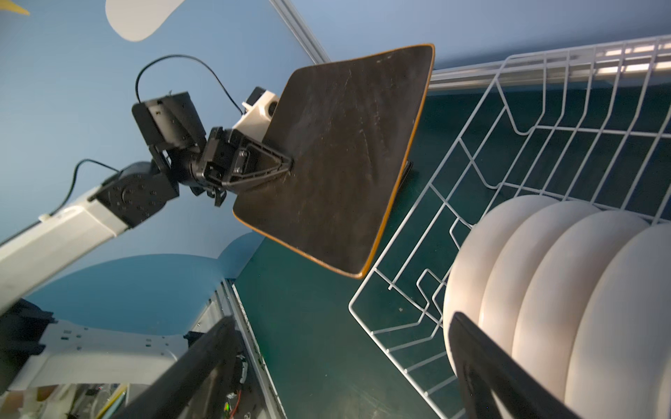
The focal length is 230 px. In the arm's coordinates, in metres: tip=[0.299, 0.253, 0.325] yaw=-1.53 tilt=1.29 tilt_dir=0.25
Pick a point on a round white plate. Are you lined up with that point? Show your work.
Round white plate: at (604, 377)
Spot straight below the gripper: (483, 390)
Error right in the picture ≈ 0.092 m
Error up in the picture ≈ -0.010 m (measured in the arm's xy plane; from this camera angle, the point appears above the landing spot)
Picture right, in the arm's axes = (cos(yaw), sin(yaw)) = (cos(-1.53), sin(-1.53)) = (0.041, -0.999)
Picture up, in the arm's axes = (-sin(yaw), cos(yaw)) = (0.999, 0.041)
Move = error right · picture right + error up · picture up = 0.092 · (0.041, -0.999) + (-0.010) · (0.999, 0.041) = (-0.006, -0.092) m
New position = tip + move = (0.299, 0.253) + (-0.006, -0.092) = (0.293, 0.161) m
Length of the move = √((-0.006)² + (-0.092)²) = 0.092 m
Lined up (within 0.02 m)? 0.092 ≥ 0.02, so no
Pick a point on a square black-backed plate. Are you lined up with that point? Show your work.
Square black-backed plate: at (346, 118)
Spot straight below the gripper: (483, 390)
Error right in the picture ≈ -0.006 m
Error up in the picture ≈ 0.193 m
Picture right, in the arm's axes = (cos(yaw), sin(yaw)) = (cos(-1.53), sin(-1.53)) = (0.041, -0.999)
Picture up, in the arm's axes = (-sin(yaw), cos(yaw)) = (0.999, 0.041)
Move = error right · picture right + error up · picture up = -0.006 · (0.041, -0.999) + 0.193 · (0.999, 0.041) = (0.193, 0.014) m
New position = tip + move = (0.299, 0.253) + (0.193, 0.014) = (0.492, 0.267) m
Length of the move = √(0.193² + 0.014²) = 0.194 m
Lined up (within 0.02 m)? 0.194 ≥ 0.02, so no
